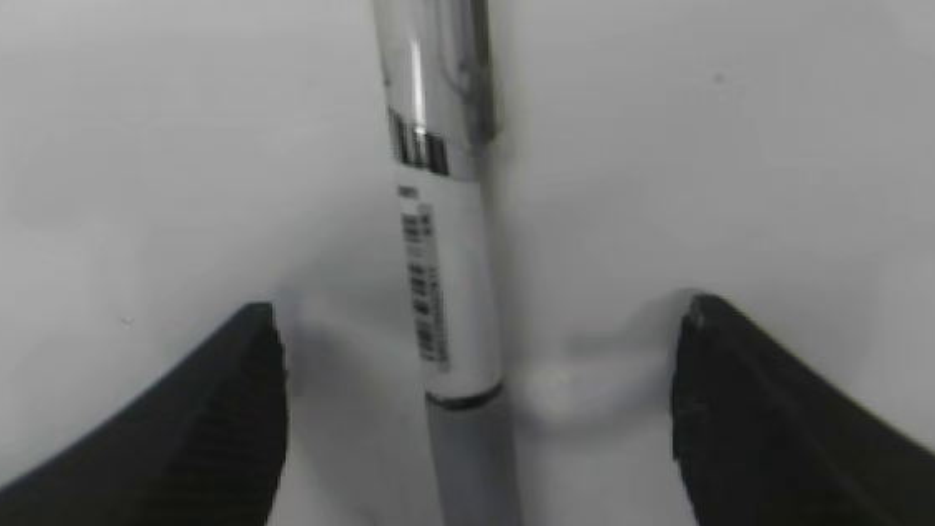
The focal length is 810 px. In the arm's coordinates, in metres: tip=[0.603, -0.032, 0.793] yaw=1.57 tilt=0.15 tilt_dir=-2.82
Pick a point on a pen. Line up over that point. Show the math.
Pen: pixel (439, 203)
Spot straight below the gripper: (475, 324)
Error right in the image ~ -0.004 m
Error up in the image ~ 0.021 m
Image right, in the arm's axes = (cos(yaw), sin(yaw)) = (cos(1.57), sin(1.57)) = (0.001, 1.000)
Image up, in the arm's axes = (-sin(yaw), cos(yaw)) = (-1.000, 0.001)
Move = error right * image right + error up * image up = -0.004 * (0.001, 1.000) + 0.021 * (-1.000, 0.001) = (-0.021, -0.004) m
Goal = tip + move = (0.603, -0.032) + (-0.021, -0.004) = (0.582, -0.036) m
Length of the move = sqrt((-0.021)**2 + (-0.004)**2) = 0.021 m
Lined up to begin with (within 0.02 m)? 0.021 >= 0.02, so no
